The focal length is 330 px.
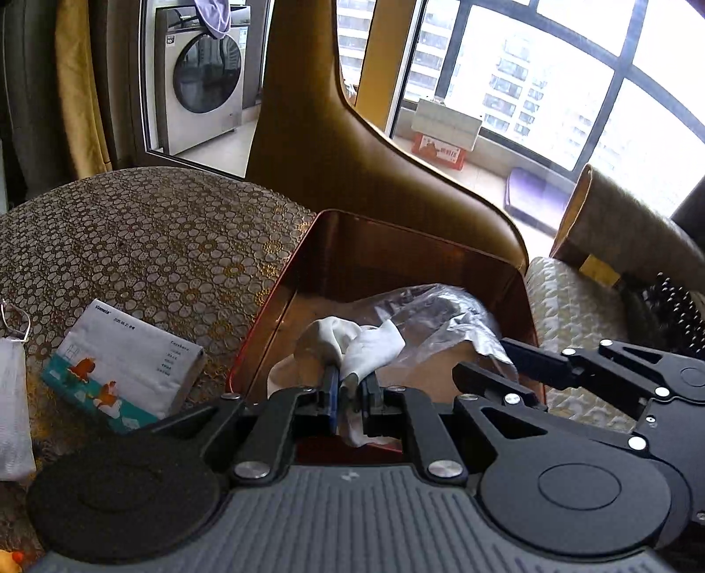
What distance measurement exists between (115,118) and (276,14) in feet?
3.574

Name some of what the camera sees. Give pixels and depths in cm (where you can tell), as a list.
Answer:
- red tin box (282, 304)
- white cloth (353, 348)
- patterned tablecloth (146, 238): 30.2 cm
- tissue pack (128, 366): 18.3 cm

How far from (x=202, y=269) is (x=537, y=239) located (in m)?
1.716

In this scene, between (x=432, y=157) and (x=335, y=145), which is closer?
(x=335, y=145)

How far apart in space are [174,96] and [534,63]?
212.2 cm

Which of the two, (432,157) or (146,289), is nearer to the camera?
(146,289)

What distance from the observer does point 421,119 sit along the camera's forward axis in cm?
179.0

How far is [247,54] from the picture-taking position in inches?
62.36

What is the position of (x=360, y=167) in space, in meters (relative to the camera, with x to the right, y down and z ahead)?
(0.020, -0.227, 0.569)

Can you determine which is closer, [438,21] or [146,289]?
[146,289]

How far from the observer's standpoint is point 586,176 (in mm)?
474

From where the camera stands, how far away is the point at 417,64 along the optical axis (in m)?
1.818

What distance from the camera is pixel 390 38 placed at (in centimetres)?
60.2

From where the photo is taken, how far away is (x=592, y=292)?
1.506ft

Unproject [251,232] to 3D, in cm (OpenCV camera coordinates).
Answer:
(-10.2, -6.3, 33.2)

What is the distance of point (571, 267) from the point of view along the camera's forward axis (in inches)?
19.84

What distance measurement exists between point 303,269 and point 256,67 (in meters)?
2.155

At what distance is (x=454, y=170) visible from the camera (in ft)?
6.186
